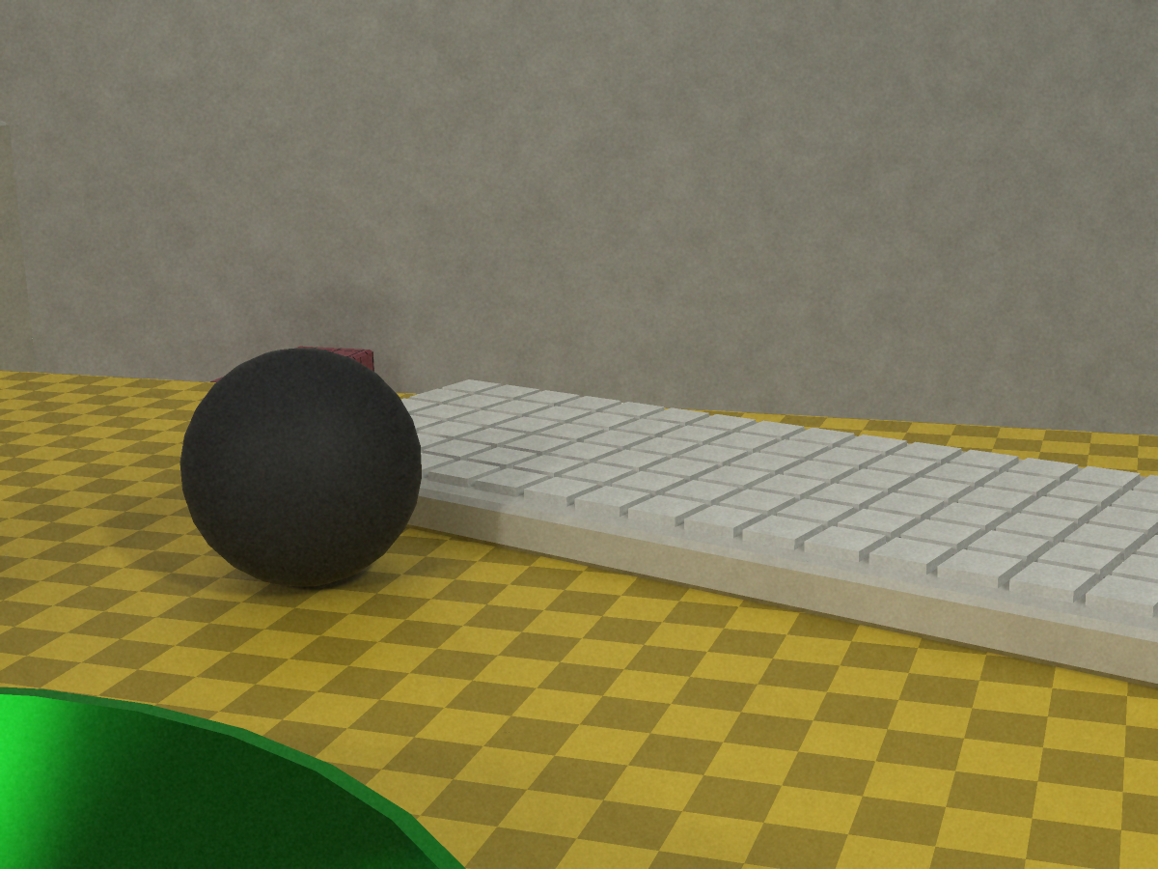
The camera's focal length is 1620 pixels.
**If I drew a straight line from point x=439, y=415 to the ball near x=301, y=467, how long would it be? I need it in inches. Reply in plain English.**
A string stretched from point x=439, y=415 to the ball near x=301, y=467 would measure 6.4 inches.

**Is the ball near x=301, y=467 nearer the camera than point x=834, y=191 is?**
yep

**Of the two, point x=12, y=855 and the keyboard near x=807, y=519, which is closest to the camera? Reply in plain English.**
Of the two, point x=12, y=855 and the keyboard near x=807, y=519, the one nearest the camera is point x=12, y=855.

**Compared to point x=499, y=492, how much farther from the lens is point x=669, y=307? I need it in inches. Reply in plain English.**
How much farther point x=669, y=307 is than point x=499, y=492 from the camera: 81.7 inches.

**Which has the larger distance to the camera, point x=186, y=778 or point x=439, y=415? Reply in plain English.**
Checking point x=186, y=778 against point x=439, y=415, the farther from the camera turns out to be point x=439, y=415.

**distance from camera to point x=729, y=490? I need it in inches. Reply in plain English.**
From the lens, point x=729, y=490 is about 18.9 inches away.

